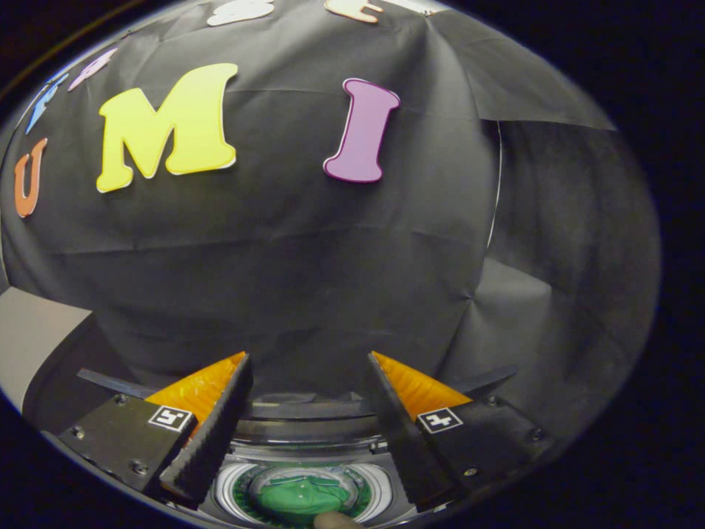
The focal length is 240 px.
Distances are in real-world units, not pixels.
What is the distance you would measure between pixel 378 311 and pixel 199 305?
401 mm

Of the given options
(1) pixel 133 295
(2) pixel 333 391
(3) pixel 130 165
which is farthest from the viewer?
(2) pixel 333 391

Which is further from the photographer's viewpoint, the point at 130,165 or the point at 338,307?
the point at 338,307

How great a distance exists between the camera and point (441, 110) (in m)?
0.368

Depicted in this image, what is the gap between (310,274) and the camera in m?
0.464

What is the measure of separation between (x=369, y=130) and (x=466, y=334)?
558mm

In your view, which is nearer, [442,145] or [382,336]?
[442,145]

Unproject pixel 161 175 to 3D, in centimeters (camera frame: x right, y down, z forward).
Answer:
(-32.9, -19.0, 28.8)

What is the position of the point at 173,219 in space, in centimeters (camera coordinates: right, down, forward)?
(-32.2, -9.9, 33.4)

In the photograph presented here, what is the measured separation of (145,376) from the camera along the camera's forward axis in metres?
0.408

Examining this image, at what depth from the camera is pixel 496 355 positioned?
428mm

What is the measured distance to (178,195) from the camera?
0.317 meters

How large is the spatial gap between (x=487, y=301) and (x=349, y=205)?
1.299 ft

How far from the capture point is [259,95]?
10.93 inches

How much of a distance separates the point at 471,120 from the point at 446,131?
86 mm

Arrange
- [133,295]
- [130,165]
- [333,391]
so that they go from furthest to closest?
1. [333,391]
2. [133,295]
3. [130,165]

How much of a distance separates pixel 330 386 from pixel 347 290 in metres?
0.310

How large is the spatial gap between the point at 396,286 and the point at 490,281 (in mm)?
230

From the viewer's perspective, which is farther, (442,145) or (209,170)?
(442,145)

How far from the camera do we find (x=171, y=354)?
438mm

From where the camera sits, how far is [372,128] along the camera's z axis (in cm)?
36.2

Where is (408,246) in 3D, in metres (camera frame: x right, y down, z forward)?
(0.119, -0.043, 0.487)

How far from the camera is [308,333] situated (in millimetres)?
518
